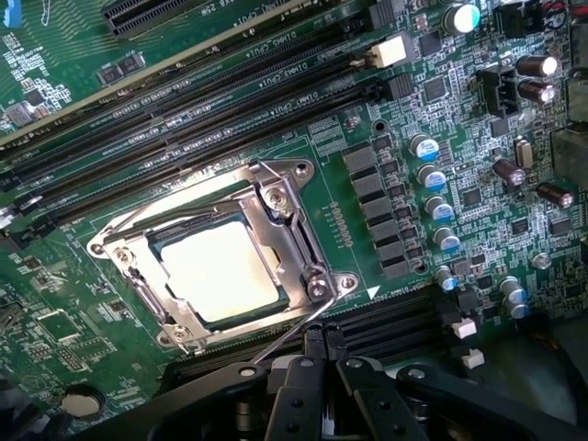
Distance of the cpu at (220, 273) from the lens? In millimetres, please.
150 mm

Distance of the green motherboard at (323, 206) from the lens? In millimetres, please.
144 mm

Distance of point (211, 143) from the lens? In millimetres, please.
132 mm

Distance of point (206, 129) from the lens? In millimetres, please.
129 mm

Distance of point (139, 377) from the lens? In millimetres, please.
190 mm

Distance of point (246, 112) from the lens? In millimetres, please.
126 mm

Which is more close to camera, point (83, 415) or point (432, 275)?
point (432, 275)

